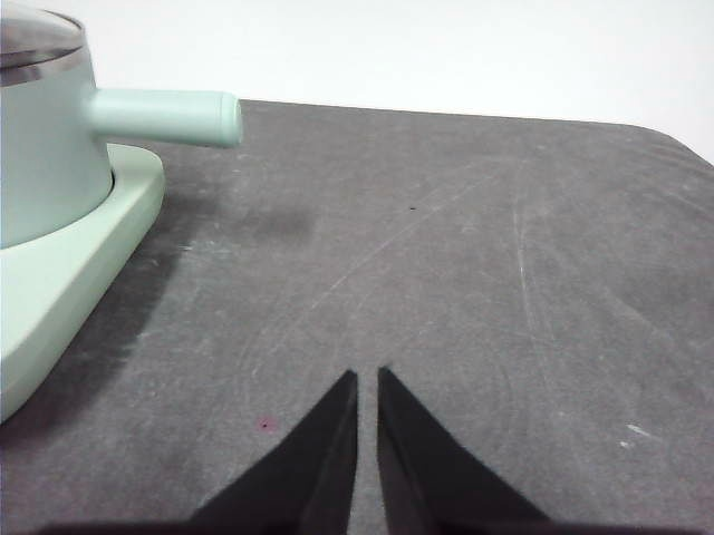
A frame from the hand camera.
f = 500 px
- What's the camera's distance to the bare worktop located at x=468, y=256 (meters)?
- about 0.398 m
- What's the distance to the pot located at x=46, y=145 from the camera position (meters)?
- about 0.260 m
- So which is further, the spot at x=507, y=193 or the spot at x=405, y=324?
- the spot at x=507, y=193
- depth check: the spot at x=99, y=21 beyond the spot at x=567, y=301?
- yes
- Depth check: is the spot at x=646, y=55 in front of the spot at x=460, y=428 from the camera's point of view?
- no
